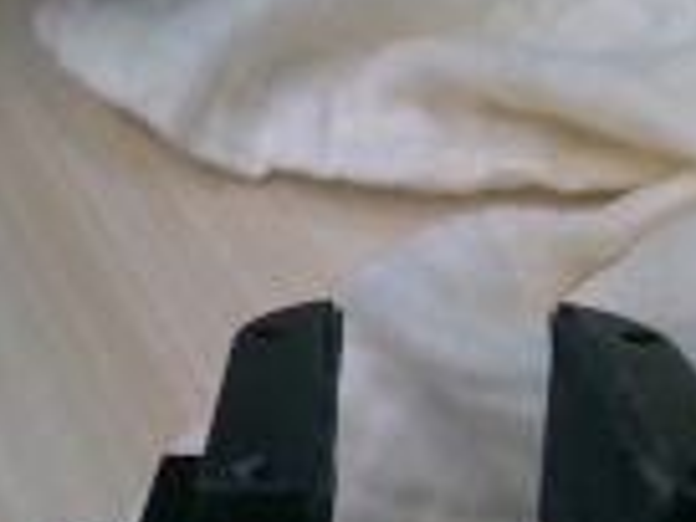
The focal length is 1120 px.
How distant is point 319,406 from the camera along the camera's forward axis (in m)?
0.08

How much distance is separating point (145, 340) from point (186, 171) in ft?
0.10

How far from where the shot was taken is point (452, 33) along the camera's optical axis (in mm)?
187

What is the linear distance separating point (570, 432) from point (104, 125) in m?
0.12

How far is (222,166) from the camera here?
181mm

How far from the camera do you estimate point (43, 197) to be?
182 mm

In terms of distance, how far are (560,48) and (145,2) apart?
0.07 m

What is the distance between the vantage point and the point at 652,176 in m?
0.17

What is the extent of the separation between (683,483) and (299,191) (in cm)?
11.4

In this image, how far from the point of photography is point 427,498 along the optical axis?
0.13 meters

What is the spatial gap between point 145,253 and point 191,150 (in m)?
0.02

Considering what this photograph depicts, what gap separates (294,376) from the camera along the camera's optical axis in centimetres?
8.6

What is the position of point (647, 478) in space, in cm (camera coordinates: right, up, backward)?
(2.0, -1.4, -7.2)

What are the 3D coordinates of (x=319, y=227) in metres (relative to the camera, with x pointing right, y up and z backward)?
(-0.004, 0.005, -0.173)

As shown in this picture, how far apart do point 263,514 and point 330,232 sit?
104 mm

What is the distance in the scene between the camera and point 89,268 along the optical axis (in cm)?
17.3

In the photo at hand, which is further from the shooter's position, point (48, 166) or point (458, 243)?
point (48, 166)

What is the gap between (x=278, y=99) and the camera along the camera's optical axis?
0.612 feet

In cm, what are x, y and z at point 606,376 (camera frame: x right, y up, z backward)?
(2.0, -0.9, -8.6)
